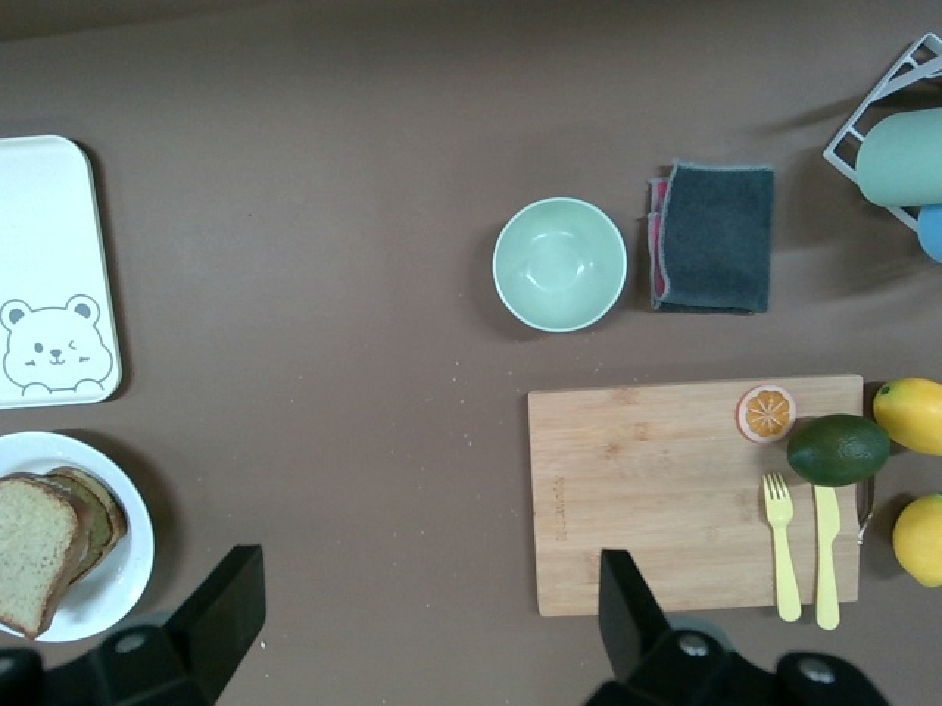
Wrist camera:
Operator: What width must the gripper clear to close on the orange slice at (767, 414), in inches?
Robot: 2.3in
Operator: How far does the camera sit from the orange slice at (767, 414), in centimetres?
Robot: 55.8cm
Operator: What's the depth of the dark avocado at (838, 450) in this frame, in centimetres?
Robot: 50.7cm
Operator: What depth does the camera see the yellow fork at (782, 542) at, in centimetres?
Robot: 57.3cm
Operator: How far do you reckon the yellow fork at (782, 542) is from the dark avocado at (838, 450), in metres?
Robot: 0.123m
